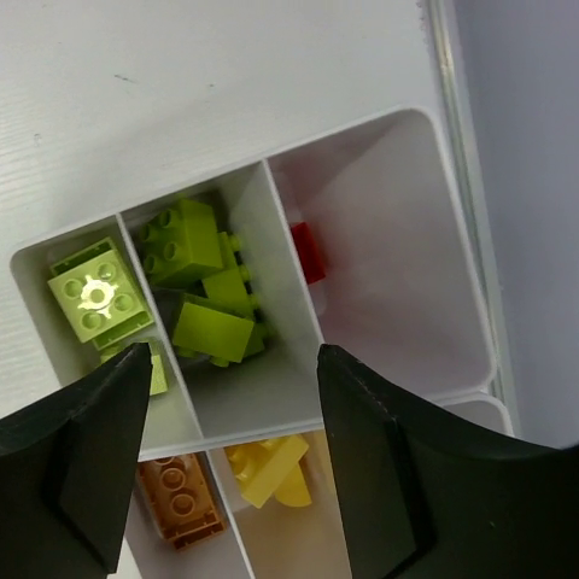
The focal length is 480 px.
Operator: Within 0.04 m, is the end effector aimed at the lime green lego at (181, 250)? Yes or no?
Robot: yes
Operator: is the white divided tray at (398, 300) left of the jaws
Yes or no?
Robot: no
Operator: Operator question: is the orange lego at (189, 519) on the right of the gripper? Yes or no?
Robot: no
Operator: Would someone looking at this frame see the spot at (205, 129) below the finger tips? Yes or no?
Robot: no
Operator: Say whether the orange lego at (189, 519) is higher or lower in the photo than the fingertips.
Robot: lower
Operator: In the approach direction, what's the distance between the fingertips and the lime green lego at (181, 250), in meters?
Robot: 0.066 m
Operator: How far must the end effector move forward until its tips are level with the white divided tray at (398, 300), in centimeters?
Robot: 4.3 cm
